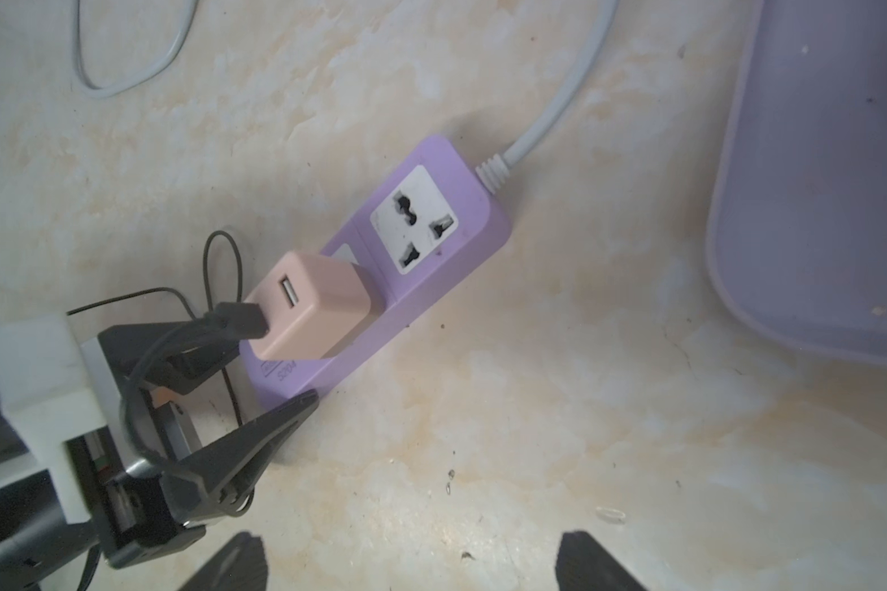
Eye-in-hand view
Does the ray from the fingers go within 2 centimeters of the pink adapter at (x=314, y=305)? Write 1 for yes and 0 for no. 0
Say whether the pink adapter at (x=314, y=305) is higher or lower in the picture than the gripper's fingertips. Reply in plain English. The pink adapter at (x=314, y=305) is higher in the picture.
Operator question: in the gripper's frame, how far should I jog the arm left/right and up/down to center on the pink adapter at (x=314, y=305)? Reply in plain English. The sideways and vertical offset from the gripper's axis to the pink adapter at (x=314, y=305) is 3.7 centimeters to the left and 2.7 centimeters up.
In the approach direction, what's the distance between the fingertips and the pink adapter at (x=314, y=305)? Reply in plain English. The remaining forward travel before the fingers are even with the pink adapter at (x=314, y=305) is 6.5 centimeters.
